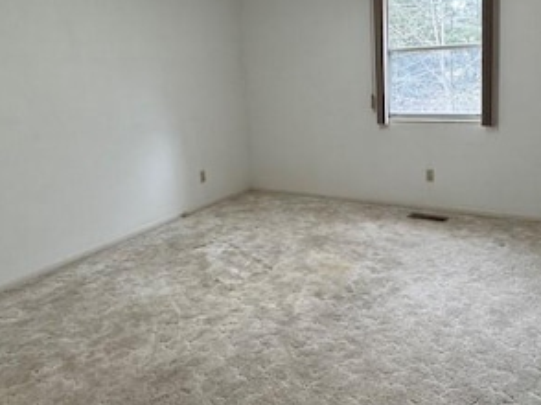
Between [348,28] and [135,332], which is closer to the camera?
[135,332]

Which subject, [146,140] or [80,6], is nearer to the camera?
[80,6]

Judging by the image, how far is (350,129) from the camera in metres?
4.34

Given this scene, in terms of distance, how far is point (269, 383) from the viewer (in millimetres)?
2126

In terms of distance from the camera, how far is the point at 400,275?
2959 millimetres

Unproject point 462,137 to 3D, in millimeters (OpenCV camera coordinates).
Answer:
(1619, -557, 3793)

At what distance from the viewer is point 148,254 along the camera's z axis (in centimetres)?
361

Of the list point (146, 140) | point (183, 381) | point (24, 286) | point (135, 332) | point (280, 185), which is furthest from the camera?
point (280, 185)

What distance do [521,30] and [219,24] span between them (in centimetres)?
270

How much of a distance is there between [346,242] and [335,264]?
39 cm

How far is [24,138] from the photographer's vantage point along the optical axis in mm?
3224

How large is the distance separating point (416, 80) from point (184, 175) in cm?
223

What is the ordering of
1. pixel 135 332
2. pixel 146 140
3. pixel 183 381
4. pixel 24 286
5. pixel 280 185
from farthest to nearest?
pixel 280 185, pixel 146 140, pixel 24 286, pixel 135 332, pixel 183 381

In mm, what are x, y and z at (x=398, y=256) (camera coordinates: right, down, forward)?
(877, 342, 3218)

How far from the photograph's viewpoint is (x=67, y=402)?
7.07 ft

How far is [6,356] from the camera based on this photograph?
2528 mm

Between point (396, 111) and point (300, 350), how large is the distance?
2508 mm

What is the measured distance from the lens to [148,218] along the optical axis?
4144 mm

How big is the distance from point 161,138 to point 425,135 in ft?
7.45

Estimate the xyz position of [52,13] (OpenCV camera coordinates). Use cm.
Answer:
(-145, -129, 321)

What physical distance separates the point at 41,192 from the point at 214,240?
123cm

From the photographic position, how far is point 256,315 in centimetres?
266

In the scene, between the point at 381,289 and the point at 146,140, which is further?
the point at 146,140
